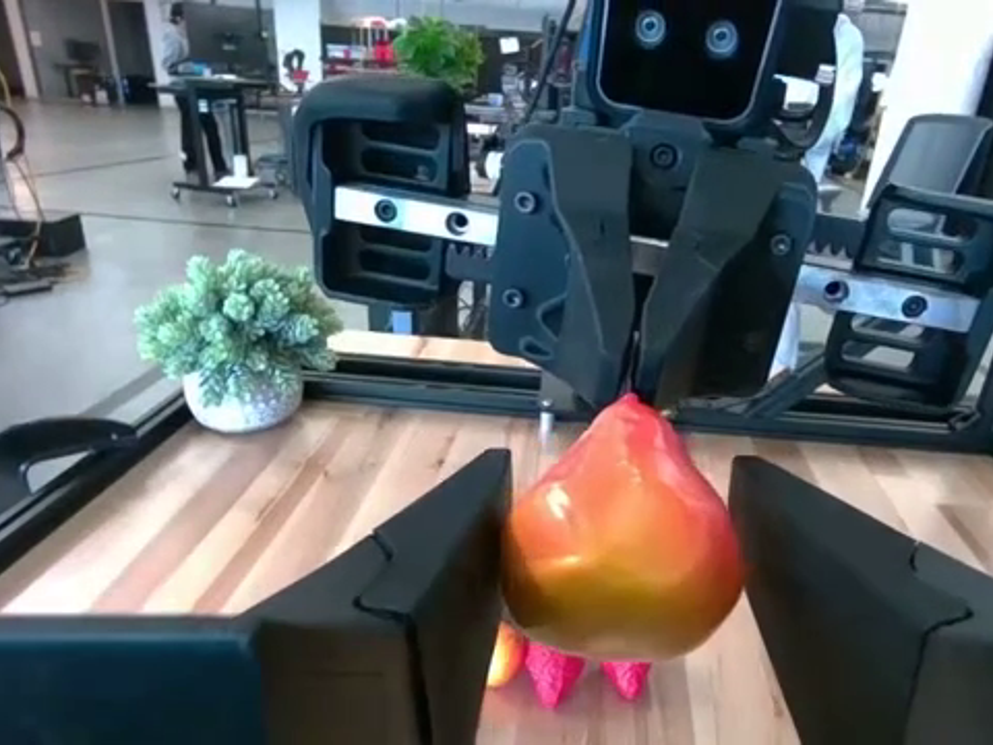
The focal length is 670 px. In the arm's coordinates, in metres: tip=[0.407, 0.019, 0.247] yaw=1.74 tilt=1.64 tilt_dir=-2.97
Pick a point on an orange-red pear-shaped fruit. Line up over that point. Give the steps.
Orange-red pear-shaped fruit: at (621, 541)
Where the gripper would land: (624, 494)
Error right in the picture ~ -0.003 m
Error up in the picture ~ -0.025 m
Picture right, in the arm's axes = (cos(yaw), sin(yaw)) = (cos(1.74), sin(1.74)) = (-0.168, 0.986)
Picture up, in the arm's axes = (-sin(yaw), cos(yaw)) = (-0.986, -0.168)
Move = error right * picture right + error up * picture up = -0.003 * (-0.168, 0.986) + (-0.025) * (-0.986, -0.168) = (0.025, 0.001) m
New position = tip + move = (0.407, 0.019) + (0.025, 0.001) = (0.432, 0.020) m
Length of the move = sqrt(0.025**2 + 0.001**2) = 0.025 m
Lined up before moving (within 0.02 m)? 0.025 >= 0.02, so no
